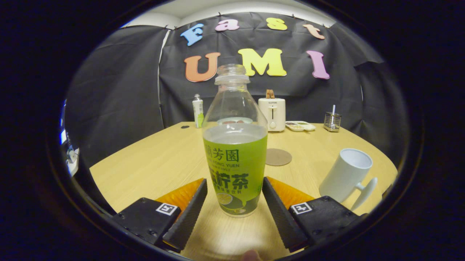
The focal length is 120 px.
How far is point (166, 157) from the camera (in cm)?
29.8
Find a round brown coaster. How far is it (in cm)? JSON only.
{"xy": [278, 156], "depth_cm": 28.7}
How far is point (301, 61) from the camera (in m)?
0.602
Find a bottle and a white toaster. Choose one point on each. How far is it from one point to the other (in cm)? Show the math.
Bottle: pixel (234, 129), depth ≈ 9.3 cm
White toaster: pixel (271, 106), depth ≈ 46.5 cm
Gap in the image plane ≈ 19.8 cm
Depth gap = 46.5 - 9.3 = 37.2 cm
Straight-line distance = √(gap in the image plane² + depth gap²) = √(19.8² + 37.2²) = 42.1 cm
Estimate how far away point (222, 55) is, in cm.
66.8
